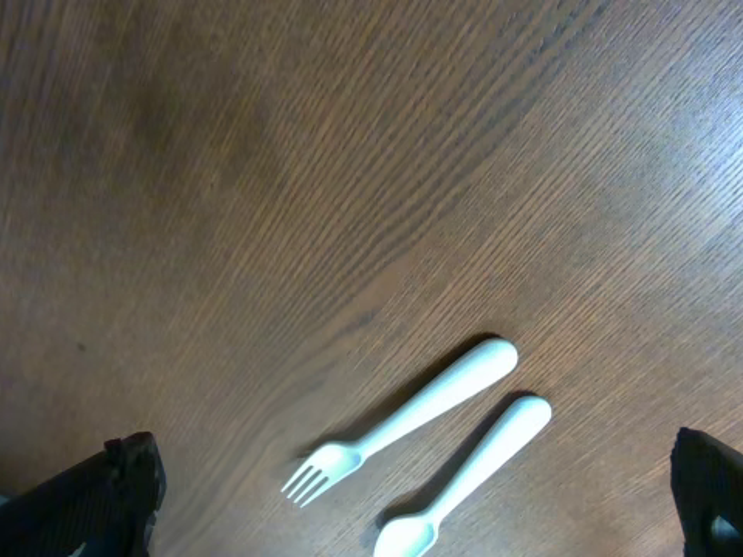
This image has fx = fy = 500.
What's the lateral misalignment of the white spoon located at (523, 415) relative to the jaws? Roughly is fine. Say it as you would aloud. right by six centimetres
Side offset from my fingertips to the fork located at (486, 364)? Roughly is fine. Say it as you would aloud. right by four centimetres
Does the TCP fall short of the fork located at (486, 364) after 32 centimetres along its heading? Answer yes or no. no
